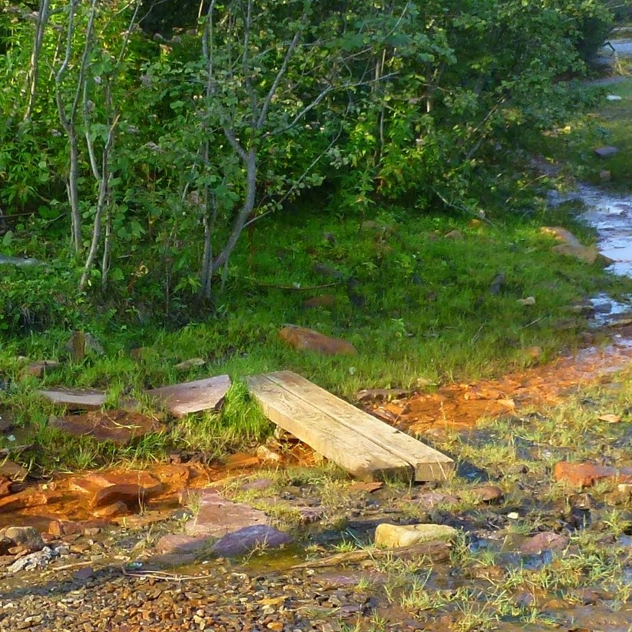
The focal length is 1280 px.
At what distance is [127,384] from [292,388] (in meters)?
1.05

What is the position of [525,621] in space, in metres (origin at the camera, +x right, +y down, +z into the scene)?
(0.86, 1.25, 5.15)

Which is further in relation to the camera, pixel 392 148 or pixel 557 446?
pixel 392 148

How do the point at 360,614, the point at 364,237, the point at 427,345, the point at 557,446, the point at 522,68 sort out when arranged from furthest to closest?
the point at 522,68, the point at 364,237, the point at 427,345, the point at 557,446, the point at 360,614

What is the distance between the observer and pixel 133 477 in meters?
7.01

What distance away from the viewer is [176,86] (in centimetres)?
955

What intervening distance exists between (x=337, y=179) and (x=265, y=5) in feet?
9.43

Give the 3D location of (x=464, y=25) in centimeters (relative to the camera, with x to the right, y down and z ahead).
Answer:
(144, -281, 1273)

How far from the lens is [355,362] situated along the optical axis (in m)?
8.96

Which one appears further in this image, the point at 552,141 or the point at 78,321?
the point at 552,141

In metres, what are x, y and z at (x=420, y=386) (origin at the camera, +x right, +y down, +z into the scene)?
(0.71, 0.49, 8.71)

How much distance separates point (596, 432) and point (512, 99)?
7.11m

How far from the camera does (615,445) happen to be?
24.7 feet

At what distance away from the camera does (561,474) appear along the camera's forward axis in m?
6.90

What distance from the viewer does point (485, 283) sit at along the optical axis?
11.4 m

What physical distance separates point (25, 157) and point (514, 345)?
12.9 ft

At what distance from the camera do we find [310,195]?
12.5 m

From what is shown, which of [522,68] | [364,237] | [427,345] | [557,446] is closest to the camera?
[557,446]

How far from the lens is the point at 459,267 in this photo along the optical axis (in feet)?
38.4

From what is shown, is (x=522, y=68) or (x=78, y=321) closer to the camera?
(x=78, y=321)

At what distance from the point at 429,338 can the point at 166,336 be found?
2.09 meters

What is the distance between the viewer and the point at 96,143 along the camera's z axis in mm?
9210

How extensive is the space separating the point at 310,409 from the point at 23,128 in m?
3.42
